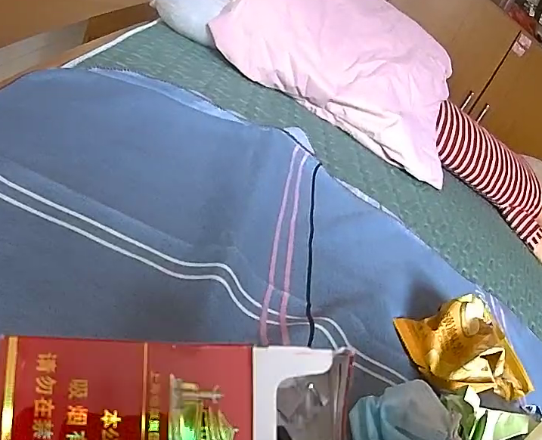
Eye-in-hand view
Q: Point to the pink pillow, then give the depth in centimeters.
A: (337, 51), 78.0 cm
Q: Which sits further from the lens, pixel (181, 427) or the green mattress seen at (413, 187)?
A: the green mattress seen at (413, 187)
